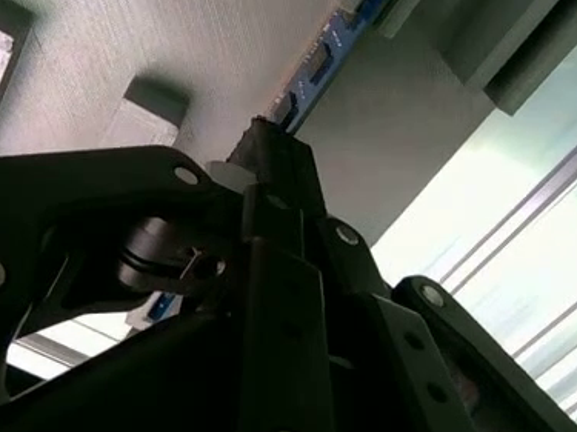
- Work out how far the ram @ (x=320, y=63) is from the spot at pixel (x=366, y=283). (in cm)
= 6.1
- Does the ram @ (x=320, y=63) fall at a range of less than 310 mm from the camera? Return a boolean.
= True
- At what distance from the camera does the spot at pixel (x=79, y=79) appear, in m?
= 0.163
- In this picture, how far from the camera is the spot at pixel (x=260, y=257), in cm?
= 9.9
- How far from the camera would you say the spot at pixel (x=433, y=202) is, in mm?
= 195
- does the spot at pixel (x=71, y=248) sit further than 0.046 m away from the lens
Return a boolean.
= True
